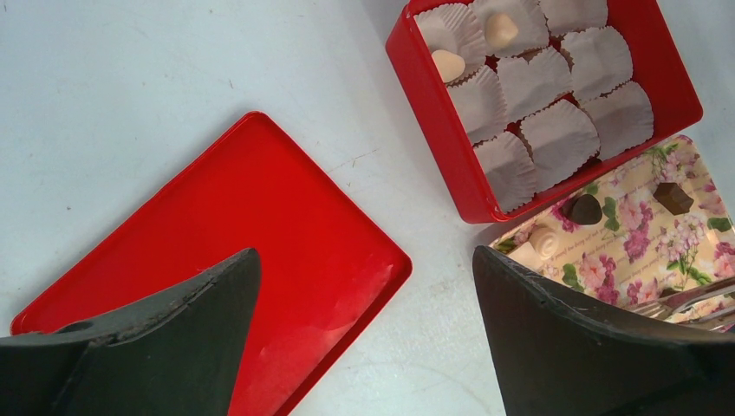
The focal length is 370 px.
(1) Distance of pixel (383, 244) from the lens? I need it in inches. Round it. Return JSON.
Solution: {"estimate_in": 13}
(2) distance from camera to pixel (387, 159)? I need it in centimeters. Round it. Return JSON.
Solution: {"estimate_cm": 35}
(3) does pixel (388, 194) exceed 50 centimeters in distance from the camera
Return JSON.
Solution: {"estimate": false}
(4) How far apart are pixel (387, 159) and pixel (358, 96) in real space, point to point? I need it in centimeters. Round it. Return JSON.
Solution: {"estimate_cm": 6}
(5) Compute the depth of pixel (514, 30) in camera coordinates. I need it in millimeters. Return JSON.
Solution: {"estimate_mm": 369}
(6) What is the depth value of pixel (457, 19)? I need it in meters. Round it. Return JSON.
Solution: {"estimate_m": 0.35}
